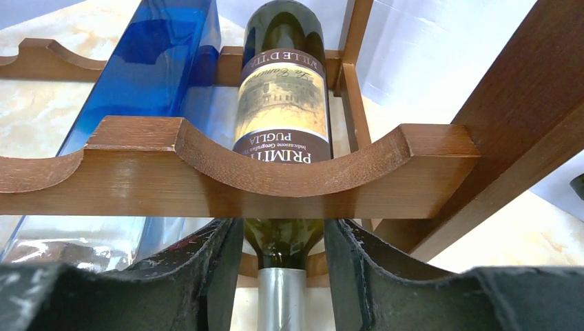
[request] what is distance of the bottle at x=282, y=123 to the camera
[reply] About 18.7 cm
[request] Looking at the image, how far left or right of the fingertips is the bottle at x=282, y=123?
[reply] Left by 0.2 cm
